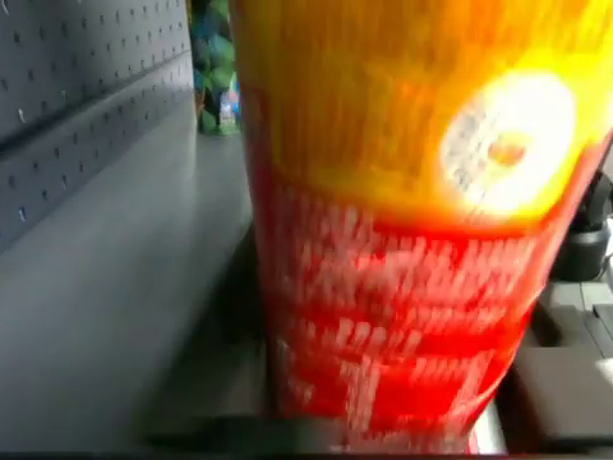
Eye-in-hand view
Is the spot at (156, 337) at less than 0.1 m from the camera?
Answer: no
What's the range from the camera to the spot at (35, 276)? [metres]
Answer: 0.283
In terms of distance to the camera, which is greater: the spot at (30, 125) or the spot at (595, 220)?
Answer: spot at (595, 220)
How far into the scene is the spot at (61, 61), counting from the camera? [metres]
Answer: 0.315
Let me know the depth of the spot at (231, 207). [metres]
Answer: 0.372
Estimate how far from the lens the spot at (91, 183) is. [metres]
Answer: 0.360
